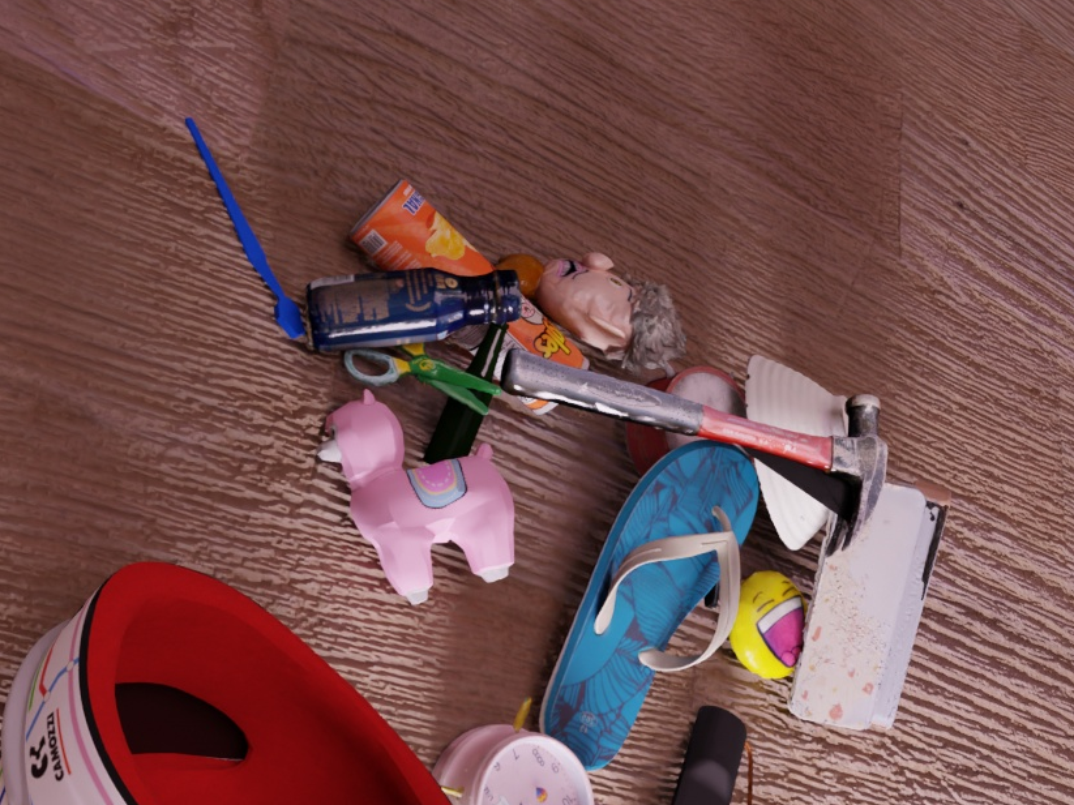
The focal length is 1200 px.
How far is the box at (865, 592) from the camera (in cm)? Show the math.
Edge pixels: (897, 483), (838, 728)
Actual size ≈ 22.0 cm
Size in pixels = √((897 - 838)² + (728 - 483)²) = 252 px
Depth = focal length · actual size / size in pixels = 1200 · 22.0 / 252 = 104.8 cm
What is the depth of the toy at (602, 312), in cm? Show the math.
Edge pixels: (505, 256), (684, 354)
Actual size ≈ 17.2 cm
Size in pixels = √((684 - 505)² + (354 - 256)²) = 204 px
Depth = focal length · actual size / size in pixels = 1200 · 17.2 / 204 = 101.2 cm
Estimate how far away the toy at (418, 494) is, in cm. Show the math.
Edge pixels: (377, 400), (475, 575)
Actual size ≈ 14.5 cm
Size in pixels = √((475 - 377)² + (575 - 400)²) = 201 px
Depth = focal length · actual size / size in pixels = 1200 · 14.5 / 201 = 86.6 cm
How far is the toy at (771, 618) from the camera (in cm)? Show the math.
Edge pixels: (766, 570), (766, 678)
Actual size ≈ 9.4 cm
Size in pixels = 678 - 570 = 108 px
Depth = focal length · actual size / size in pixels = 1200 · 9.4 / 108 = 104.4 cm
